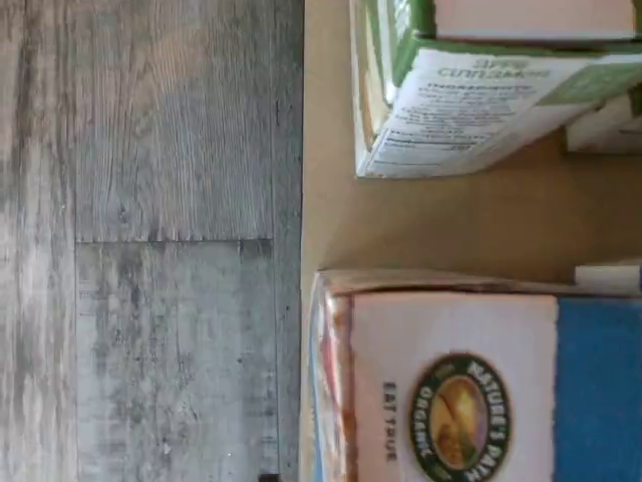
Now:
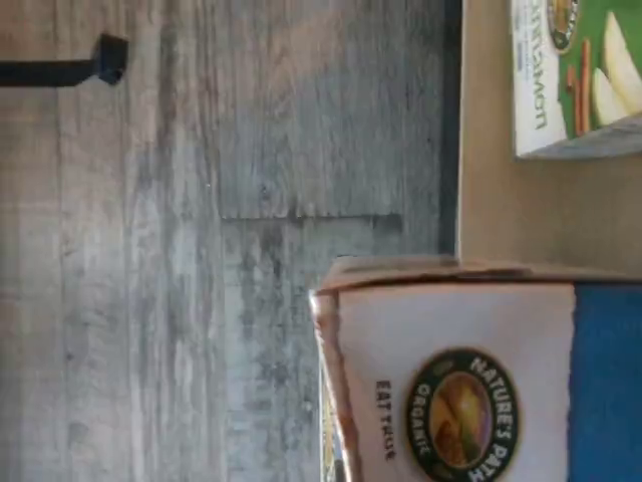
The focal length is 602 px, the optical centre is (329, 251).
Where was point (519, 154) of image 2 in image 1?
[359, 173]
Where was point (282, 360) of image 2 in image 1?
[138, 398]
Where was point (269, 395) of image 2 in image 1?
[124, 435]
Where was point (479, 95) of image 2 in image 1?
[320, 107]
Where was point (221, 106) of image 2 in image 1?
[79, 123]
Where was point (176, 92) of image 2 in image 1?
[33, 109]
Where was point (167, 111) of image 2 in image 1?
[22, 128]
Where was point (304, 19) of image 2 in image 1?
[168, 33]
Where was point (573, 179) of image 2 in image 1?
[420, 197]
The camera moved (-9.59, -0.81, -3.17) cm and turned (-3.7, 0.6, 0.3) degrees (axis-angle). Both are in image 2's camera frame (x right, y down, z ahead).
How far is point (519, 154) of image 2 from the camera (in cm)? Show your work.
In image 1: (359, 173)
Lens distortion: small
Corrected for the turn = (359, 173) rotated by (3.7, -0.6, -0.3) degrees = (352, 133)
Shift in x = 352 − 519 = -167 px
Pixels from centre = 352 − 329 = 23 px
Depth = (focal length × move right − pixels from centre × move ahead) ÷ shift = (602 × (-9.59) − 23 × (-3.17)) ÷ (-167) = (-5773.18 − (-72.91)) ÷ (-167) = -5700.27 ÷ (-167) = 34.1 cm
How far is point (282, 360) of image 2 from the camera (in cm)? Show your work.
In image 1: (138, 398)
Lens distortion: small
Corrected for the turn = (138, 398) rotated by (3.7, -0.6, -0.3) degrees = (134, 359)
Shift in x = 134 − 282 = -148 px
Pixels from centre = 134 − 329 = -195 px
Depth = (focal length × move right − pixels from centre × move ahead) ÷ shift = (602 × (-9.59) − (-195) × (-3.17)) ÷ (-148) = (-5773.18 − 618.15) ÷ (-148) = -6391.33 ÷ (-148) = 43.2 cm
